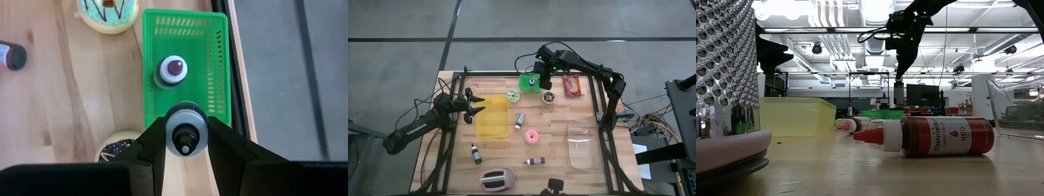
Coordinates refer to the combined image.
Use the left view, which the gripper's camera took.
How wide does the cap at (x=186, y=129) measure? Answer: My estimate is 0.015 metres.
How far is it from the basket at (x=197, y=74) over to the cap at (x=186, y=129)? Answer: Straight line: 0.196 metres.
depth check: the basket at (x=197, y=74) vs the cap at (x=186, y=129), which is farther Answer: It would be the basket.
